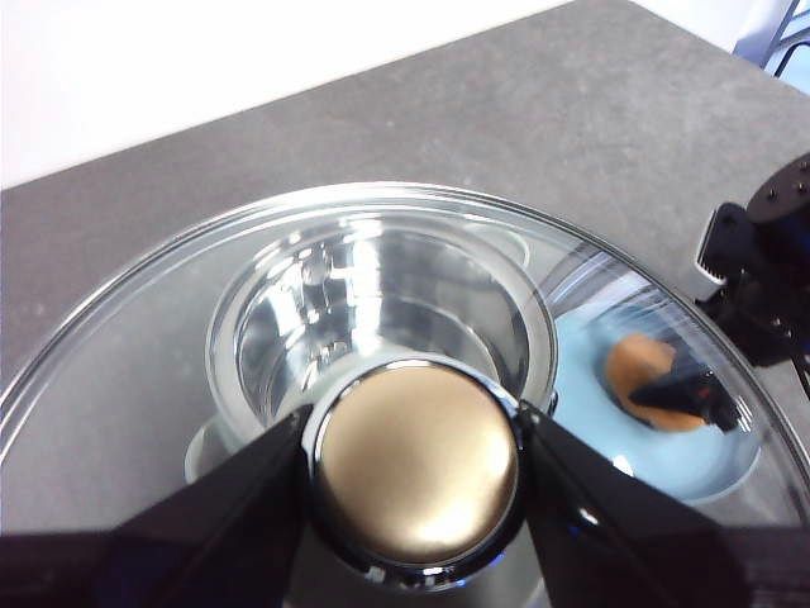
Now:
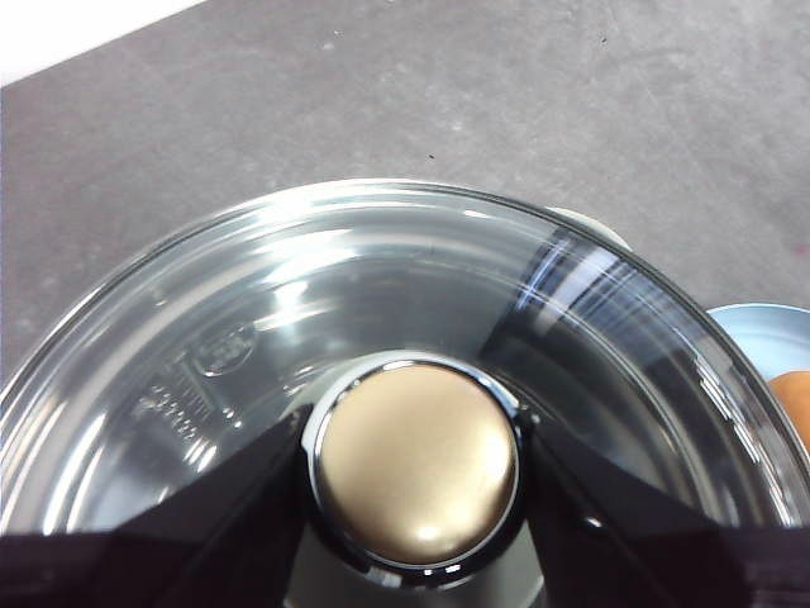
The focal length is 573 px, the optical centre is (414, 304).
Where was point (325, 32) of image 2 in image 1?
[389, 114]
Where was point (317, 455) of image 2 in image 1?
moved
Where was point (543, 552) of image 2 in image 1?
on the gripper
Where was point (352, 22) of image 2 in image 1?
[409, 109]
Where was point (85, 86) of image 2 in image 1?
[233, 135]
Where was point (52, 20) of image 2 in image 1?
[219, 92]
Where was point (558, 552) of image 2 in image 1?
on the gripper
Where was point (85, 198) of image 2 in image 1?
[230, 201]
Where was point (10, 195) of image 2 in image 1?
[185, 195]
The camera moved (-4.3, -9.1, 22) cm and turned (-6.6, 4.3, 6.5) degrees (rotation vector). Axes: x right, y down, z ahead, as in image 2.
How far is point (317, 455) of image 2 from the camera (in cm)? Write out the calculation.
Match in image 1: it moved, so can't triangulate
Depth by eye ≈ 10.7 cm
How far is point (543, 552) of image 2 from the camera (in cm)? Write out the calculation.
Match in image 1: it moves with the camera, so can't triangulate
Depth by eye ≈ 10.6 cm
